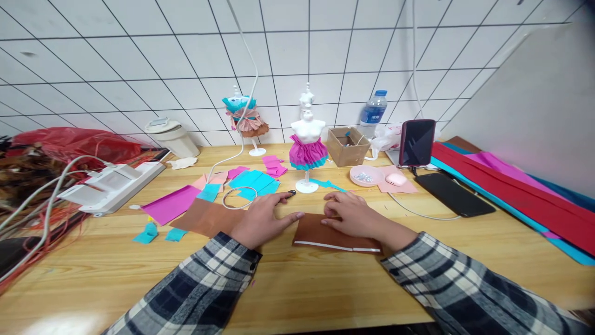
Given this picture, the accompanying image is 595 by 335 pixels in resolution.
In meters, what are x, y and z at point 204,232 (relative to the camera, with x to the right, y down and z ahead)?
(-0.204, 0.172, 0.302)

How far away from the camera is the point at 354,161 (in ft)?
1.46

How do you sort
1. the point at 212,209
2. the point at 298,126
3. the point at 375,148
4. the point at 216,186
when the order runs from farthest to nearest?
1. the point at 375,148
2. the point at 216,186
3. the point at 212,209
4. the point at 298,126

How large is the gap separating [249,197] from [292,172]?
6.03 inches

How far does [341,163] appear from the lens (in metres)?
0.45

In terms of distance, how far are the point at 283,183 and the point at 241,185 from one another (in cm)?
11.4

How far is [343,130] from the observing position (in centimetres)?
50.2

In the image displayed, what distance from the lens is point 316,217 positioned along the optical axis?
0.32 metres

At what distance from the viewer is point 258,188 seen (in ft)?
1.30

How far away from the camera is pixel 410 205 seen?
1.132ft

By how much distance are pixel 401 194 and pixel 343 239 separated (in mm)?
217

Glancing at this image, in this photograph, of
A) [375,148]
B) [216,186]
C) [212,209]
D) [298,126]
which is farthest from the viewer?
[375,148]

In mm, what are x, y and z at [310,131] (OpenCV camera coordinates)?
(12, -81, 233)

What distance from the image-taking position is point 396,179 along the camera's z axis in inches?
15.66

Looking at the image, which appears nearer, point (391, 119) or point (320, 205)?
point (320, 205)

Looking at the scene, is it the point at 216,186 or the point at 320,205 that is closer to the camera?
the point at 320,205

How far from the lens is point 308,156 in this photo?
0.27m

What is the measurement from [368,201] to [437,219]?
0.14 meters

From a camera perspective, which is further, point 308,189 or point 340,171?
point 340,171

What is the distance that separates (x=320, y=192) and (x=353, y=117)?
542 millimetres

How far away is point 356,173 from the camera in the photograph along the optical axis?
420 mm

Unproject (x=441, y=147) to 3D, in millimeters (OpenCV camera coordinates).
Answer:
(476, -98, 496)

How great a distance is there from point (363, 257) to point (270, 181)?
303 mm
